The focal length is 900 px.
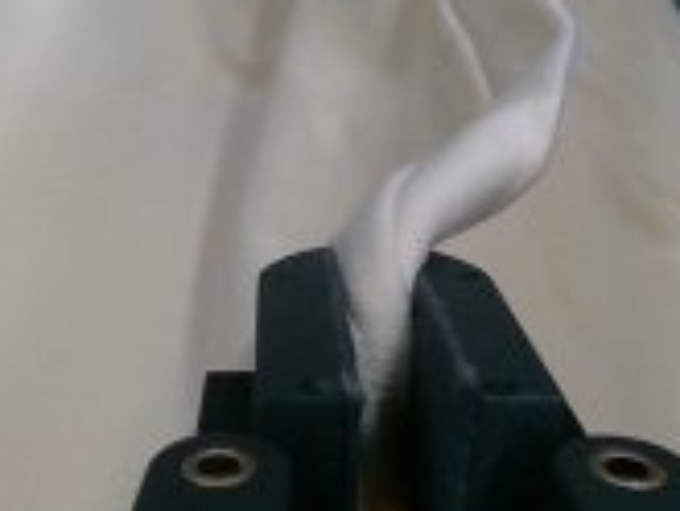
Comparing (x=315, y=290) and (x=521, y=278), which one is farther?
(x=521, y=278)

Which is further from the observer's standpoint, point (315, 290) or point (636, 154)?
point (636, 154)

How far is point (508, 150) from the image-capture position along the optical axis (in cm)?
11.8

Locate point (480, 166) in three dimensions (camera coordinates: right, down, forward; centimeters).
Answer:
(1.8, -1.1, 11.6)

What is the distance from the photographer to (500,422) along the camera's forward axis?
77 millimetres

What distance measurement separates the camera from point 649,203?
0.27 meters

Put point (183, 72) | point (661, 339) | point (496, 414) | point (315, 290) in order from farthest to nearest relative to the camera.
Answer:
point (183, 72) > point (661, 339) > point (315, 290) > point (496, 414)

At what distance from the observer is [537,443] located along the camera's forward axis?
78 millimetres

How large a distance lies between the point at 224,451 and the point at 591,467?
0.096 ft

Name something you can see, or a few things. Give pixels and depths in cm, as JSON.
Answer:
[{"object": "shirt", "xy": [96, 183], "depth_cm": 25.5}]

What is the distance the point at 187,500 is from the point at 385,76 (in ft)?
0.71

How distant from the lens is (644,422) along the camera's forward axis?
235mm

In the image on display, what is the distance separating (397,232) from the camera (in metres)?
0.11

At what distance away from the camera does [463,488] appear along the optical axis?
79 millimetres

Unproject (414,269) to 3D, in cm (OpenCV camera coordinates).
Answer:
(0.9, 0.2, 10.7)

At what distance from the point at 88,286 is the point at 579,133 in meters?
0.15

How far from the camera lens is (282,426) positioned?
7.9 cm

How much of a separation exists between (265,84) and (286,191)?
0.04 m
